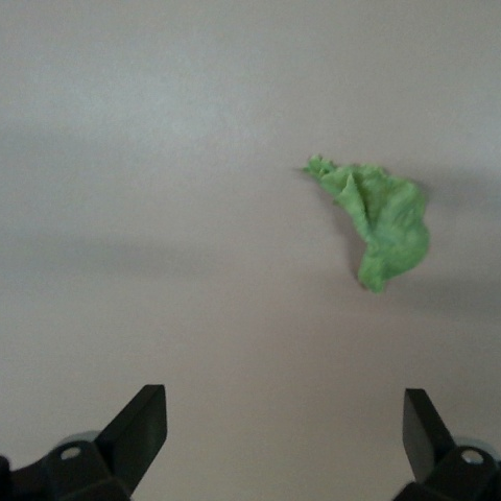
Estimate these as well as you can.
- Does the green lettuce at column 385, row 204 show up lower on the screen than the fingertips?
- No.
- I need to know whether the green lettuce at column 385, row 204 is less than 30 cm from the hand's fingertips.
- Yes.
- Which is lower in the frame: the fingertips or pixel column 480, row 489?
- Pixel column 480, row 489.
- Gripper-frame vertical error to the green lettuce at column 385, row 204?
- Up by 8.9 cm.
